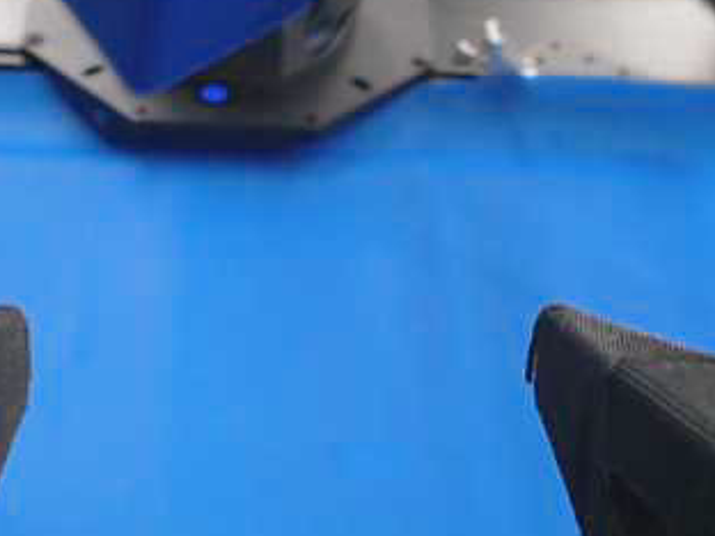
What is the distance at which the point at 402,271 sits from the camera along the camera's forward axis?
60.1 centimetres

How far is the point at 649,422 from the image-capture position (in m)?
0.13

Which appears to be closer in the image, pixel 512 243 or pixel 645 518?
pixel 645 518

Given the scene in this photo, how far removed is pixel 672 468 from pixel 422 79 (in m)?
0.56

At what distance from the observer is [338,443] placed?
0.53 metres

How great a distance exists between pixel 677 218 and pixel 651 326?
2.83 inches

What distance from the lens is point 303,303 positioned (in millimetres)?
580

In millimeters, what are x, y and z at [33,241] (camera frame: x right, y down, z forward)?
(-133, -11, 590)

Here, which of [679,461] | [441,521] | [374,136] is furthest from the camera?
[374,136]

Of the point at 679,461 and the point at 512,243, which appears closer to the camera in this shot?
the point at 679,461

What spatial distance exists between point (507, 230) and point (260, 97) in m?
0.12

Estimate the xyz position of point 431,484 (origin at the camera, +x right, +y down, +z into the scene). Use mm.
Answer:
(26, 77, 519)

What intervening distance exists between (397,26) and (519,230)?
130mm

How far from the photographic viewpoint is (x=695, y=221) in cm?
64.7

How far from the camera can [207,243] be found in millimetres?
601

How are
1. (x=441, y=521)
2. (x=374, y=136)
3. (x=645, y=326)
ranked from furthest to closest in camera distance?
(x=374, y=136)
(x=645, y=326)
(x=441, y=521)

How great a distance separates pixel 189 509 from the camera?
1.633 feet

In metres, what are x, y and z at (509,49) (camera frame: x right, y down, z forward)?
(0.072, -0.103, 0.696)

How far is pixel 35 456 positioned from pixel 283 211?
0.17 meters

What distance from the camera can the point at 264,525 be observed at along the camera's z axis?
0.50 metres

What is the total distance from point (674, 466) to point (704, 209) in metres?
0.55

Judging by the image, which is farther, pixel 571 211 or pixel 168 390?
pixel 571 211

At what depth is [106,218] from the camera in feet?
1.99
